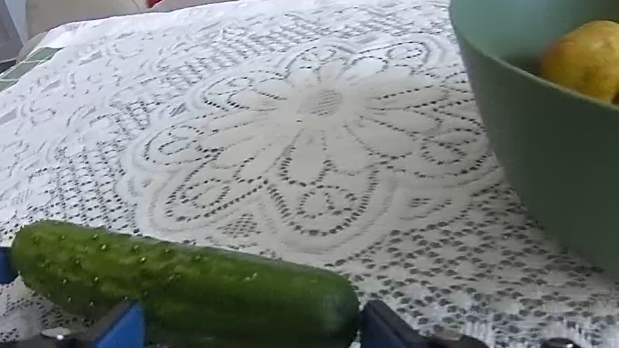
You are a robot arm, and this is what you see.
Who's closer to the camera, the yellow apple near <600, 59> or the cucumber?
The cucumber.

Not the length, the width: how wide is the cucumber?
Approx. 31 millimetres.

